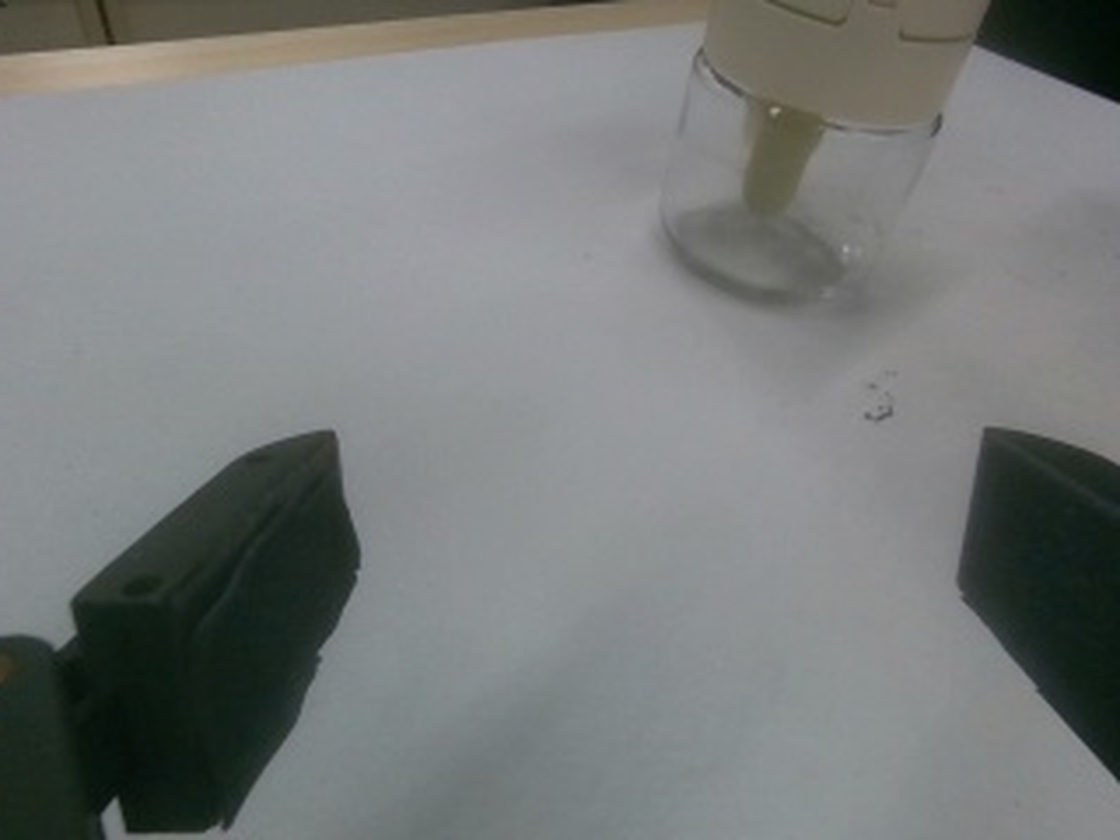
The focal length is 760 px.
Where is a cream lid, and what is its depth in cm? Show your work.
Pixel: (852, 61)
Opposite edges: (712, 63), (960, 63)
Size in pixels = 960 - 712 = 248 px
Physical size ≈ 7.1 cm
Distance from the camera = focal length × physical size / size in pixels = 760 × 7.1 / 248 = 21.8 cm
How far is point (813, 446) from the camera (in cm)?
22.4
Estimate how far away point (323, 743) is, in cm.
14.4
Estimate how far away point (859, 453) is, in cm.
22.6
